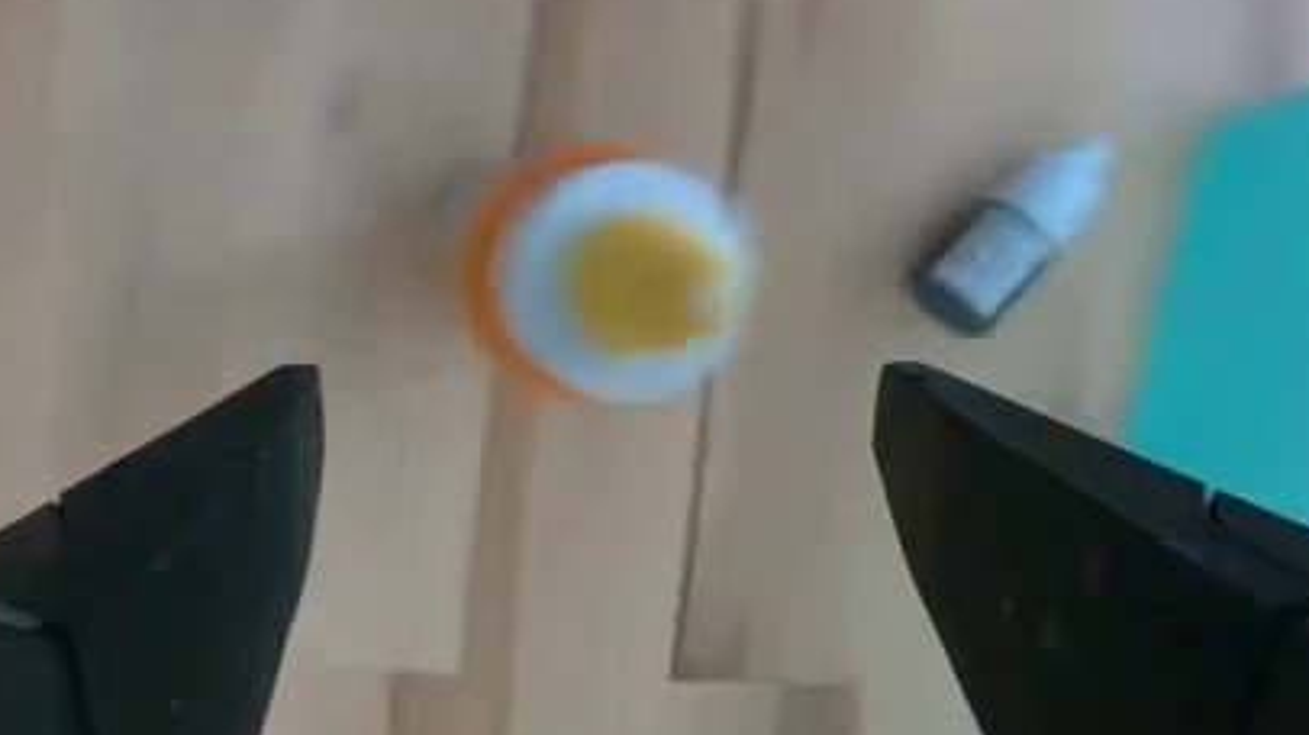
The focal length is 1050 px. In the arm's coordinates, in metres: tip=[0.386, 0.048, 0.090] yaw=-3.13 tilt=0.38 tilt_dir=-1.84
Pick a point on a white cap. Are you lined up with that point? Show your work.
White cap: at (1059, 185)
Spot straight below the gripper: (525, 341)
Offset right in the picture: about 0.107 m
Offset up in the picture: about 0.032 m
Picture right, in the arm's axes = (cos(yaw), sin(yaw)) = (cos(-3.13), sin(-3.13)) = (-1.000, -0.012)
Picture up, in the arm's axes = (-sin(yaw), cos(yaw)) = (0.012, -1.000)
Move = offset right * picture right + offset up * picture up = 0.107 * (-1.000, -0.012) + 0.032 * (0.012, -1.000) = (-0.107, -0.033) m
New position = tip + move = (0.386, 0.048) + (-0.107, -0.033) = (0.279, 0.015) m
Distance to move = sqrt((-0.107)^2 + (-0.033)^2) = 0.112 m
Lined up (within 0.02 m)? 0.112 >= 0.02, so no
